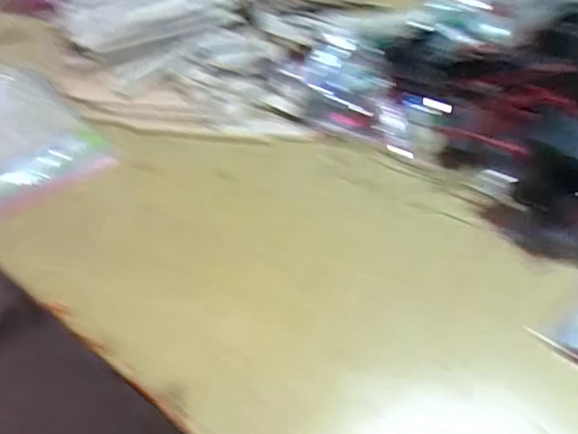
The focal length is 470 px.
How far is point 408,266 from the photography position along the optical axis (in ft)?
1.169

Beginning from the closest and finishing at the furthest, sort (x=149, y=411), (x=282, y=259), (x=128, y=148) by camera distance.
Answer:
(x=282, y=259) < (x=128, y=148) < (x=149, y=411)

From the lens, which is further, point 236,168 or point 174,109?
point 174,109

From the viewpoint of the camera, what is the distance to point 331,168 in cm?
45.2

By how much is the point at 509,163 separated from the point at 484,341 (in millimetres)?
179

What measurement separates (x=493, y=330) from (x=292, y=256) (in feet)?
0.494

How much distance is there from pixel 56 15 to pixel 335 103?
42.7 centimetres

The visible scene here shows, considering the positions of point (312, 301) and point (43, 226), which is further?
point (43, 226)

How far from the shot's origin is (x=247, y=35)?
627 millimetres

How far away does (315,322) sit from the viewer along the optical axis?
321 millimetres

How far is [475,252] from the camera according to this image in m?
0.370

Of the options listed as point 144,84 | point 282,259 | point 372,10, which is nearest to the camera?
point 282,259

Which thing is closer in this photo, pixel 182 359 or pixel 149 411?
pixel 182 359

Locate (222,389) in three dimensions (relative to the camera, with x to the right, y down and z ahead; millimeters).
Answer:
(-41, 107, 289)

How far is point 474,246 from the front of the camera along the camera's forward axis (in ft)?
1.233

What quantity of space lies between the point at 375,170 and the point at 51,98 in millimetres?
355

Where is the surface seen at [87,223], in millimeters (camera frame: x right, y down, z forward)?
(-171, 5, 397)

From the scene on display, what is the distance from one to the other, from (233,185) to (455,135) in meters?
0.208

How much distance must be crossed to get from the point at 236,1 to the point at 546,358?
59.4 cm

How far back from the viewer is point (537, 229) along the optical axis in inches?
14.85

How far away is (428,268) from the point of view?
0.354 metres

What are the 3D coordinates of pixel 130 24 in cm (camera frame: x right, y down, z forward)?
(-21.5, -26.1, 65.1)

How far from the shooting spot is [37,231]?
0.388 metres
